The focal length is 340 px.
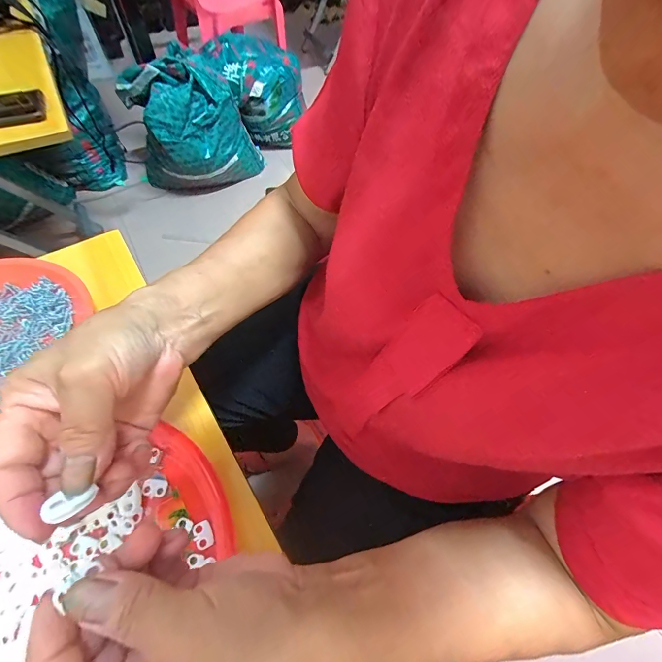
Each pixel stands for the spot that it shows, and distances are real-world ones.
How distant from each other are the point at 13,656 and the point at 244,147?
46.43 inches

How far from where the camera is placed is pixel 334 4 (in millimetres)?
1557

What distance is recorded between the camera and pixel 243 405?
0.41 m

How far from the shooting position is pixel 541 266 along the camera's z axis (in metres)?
0.16

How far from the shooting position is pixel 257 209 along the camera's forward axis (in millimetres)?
315

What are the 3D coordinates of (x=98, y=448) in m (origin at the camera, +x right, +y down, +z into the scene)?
(-0.118, 0.060, 0.172)

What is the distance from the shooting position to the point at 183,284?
236 mm

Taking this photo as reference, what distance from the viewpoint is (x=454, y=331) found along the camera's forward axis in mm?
186

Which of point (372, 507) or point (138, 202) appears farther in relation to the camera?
point (138, 202)

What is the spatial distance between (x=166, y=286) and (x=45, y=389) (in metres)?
0.09

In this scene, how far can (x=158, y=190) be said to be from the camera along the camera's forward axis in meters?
1.11

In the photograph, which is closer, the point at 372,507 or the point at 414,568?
the point at 414,568

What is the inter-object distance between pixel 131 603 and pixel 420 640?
13.8 cm

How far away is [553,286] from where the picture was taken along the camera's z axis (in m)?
0.15

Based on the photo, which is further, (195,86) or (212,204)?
(212,204)

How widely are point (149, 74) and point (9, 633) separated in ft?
3.55

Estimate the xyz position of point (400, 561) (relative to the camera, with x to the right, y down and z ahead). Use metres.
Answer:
(0.041, 0.138, 0.203)

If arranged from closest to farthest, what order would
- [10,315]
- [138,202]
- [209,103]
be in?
[10,315], [209,103], [138,202]

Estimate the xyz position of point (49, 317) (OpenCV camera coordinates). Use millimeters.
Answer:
(-274, -13, 330)

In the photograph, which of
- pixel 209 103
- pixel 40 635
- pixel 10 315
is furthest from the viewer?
pixel 209 103

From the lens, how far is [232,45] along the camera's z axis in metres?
1.04

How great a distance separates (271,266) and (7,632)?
1.002 feet

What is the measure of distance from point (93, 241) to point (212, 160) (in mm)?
742
